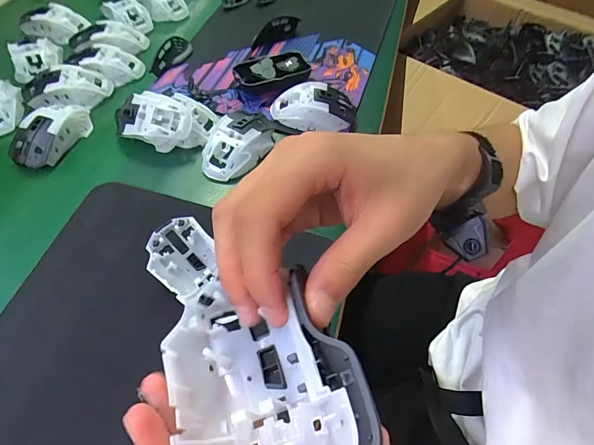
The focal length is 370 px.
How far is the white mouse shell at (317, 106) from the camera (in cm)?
51.7
